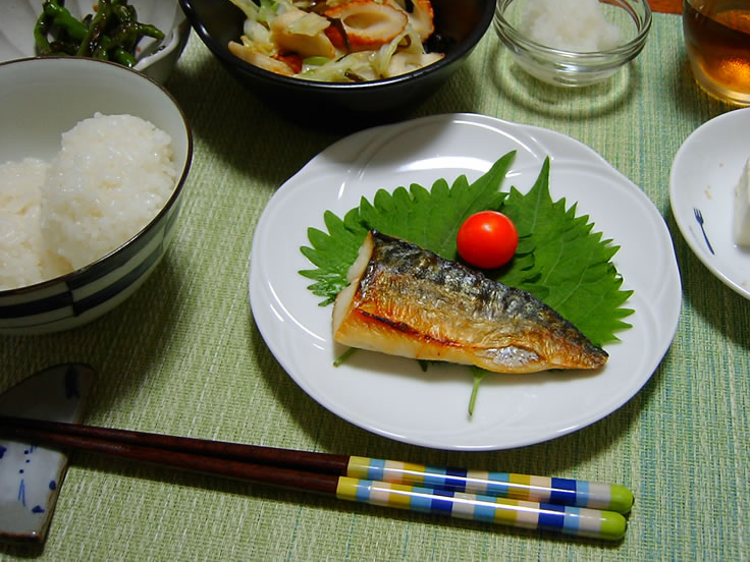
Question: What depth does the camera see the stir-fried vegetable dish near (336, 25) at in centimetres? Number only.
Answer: 44.8

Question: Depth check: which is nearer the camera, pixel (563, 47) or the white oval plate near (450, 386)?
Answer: white oval plate near (450, 386)

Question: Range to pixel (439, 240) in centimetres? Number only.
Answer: 40.3

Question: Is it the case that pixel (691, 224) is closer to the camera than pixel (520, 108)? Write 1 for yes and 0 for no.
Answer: 1

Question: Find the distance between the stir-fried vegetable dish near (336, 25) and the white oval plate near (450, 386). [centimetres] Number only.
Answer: 20.0

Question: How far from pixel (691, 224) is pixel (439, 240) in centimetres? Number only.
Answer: 11.8

